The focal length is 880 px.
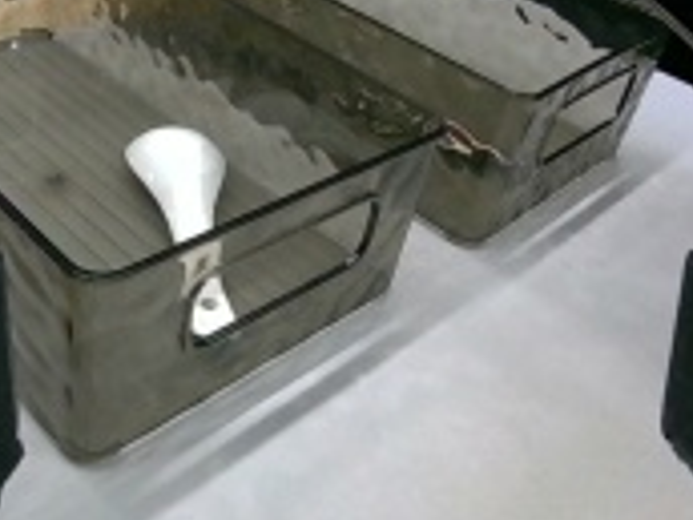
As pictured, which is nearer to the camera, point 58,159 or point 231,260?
point 231,260

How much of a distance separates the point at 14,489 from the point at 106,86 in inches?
9.41

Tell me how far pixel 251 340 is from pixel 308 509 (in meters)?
0.057

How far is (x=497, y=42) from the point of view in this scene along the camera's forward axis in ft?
1.658

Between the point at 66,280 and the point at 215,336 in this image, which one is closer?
the point at 66,280

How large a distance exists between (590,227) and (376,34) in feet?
0.454

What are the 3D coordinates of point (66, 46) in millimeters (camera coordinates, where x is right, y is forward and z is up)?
(-149, 451, 114)

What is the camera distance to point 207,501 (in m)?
0.259

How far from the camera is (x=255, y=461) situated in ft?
0.899

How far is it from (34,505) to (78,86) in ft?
0.792

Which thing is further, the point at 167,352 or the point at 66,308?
the point at 167,352

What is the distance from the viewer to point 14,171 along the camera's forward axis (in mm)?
358

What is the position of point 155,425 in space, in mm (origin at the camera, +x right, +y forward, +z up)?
(-60, 271, -52)

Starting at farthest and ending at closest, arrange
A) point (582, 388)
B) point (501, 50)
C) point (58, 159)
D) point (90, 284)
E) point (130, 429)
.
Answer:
point (501, 50), point (58, 159), point (582, 388), point (130, 429), point (90, 284)

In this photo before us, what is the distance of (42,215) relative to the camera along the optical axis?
13.39 inches

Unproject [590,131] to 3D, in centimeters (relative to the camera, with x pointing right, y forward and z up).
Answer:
(11.4, 42.3, 6.1)

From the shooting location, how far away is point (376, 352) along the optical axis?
32.3cm

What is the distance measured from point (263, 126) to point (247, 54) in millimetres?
31

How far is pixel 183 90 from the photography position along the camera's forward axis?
40.0cm

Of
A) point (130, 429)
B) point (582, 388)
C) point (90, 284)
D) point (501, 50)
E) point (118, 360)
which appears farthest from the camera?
point (501, 50)

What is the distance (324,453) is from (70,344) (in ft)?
0.308

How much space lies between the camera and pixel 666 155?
49.3cm

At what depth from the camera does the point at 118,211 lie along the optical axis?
35.2 cm
